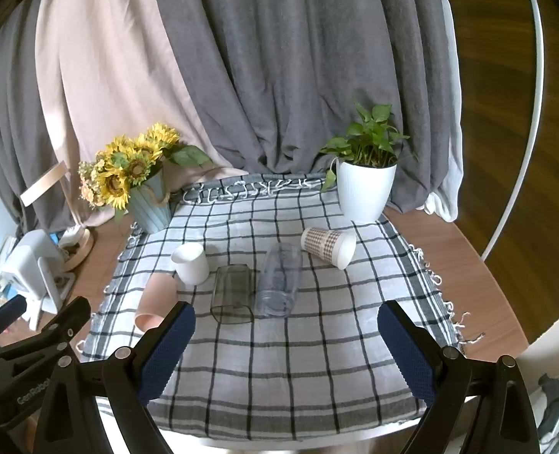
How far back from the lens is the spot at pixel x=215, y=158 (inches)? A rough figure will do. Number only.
27
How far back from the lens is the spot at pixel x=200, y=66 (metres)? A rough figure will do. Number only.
0.44
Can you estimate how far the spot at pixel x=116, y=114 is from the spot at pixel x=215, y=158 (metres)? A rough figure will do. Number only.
0.34
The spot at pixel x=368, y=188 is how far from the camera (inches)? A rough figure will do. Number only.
19
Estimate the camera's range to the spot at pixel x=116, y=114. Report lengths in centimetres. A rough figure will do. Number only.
49
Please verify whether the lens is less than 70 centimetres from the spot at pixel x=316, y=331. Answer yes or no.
yes
